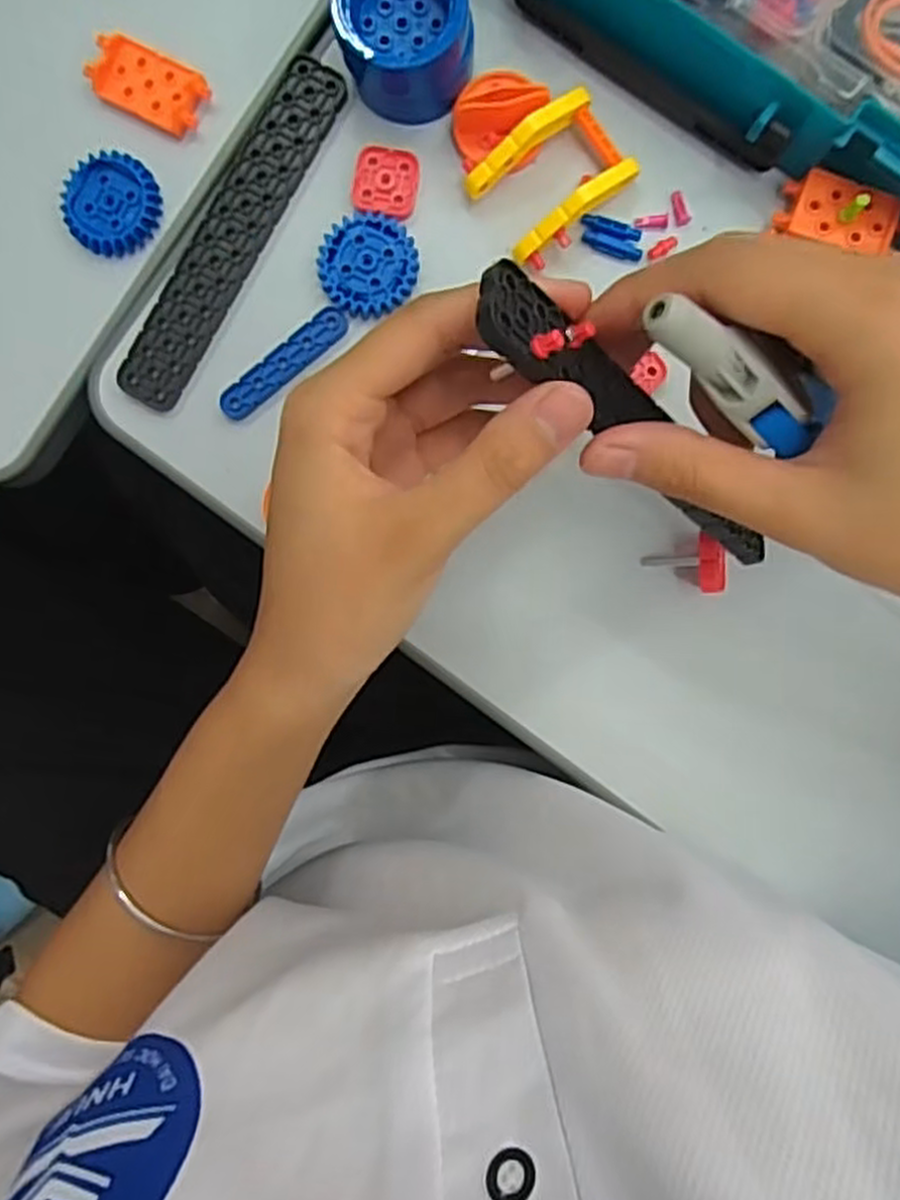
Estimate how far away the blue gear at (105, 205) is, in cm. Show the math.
Edge pixels: (111, 151), (111, 259)
True size ≈ 4.4 cm
Apparent size = 259 - 151 = 108 px
Focal length ≈ 790 px
Depth = focal length · true size / apparent size = 790 · 4.4 / 108 = 32.2 cm
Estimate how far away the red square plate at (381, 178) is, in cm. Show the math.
Edge pixels: (391, 147), (379, 214)
True size ≈ 2.7 cm
Apparent size = √((391 - 379)² + (214 - 147)²) = 68 px
Depth = focal length · true size / apparent size = 790 · 2.7 / 68 = 31.4 cm
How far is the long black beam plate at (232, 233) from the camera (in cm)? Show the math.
Edge pixels: (324, 64), (135, 402)
True size ≈ 15.5 cm
Apparent size = √((324 - 135)² + (402 - 64)²) = 387 px
Depth = focal length · true size / apparent size = 790 · 15.5 / 387 = 31.6 cm
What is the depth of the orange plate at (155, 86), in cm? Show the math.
Edge pixels: (85, 64), (199, 120)
True size ≈ 5.1 cm
Apparent size = √((199 - 85)² + (120 - 64)²) = 127 px
Depth = focal length · true size / apparent size = 790 · 5.1 / 127 = 31.7 cm
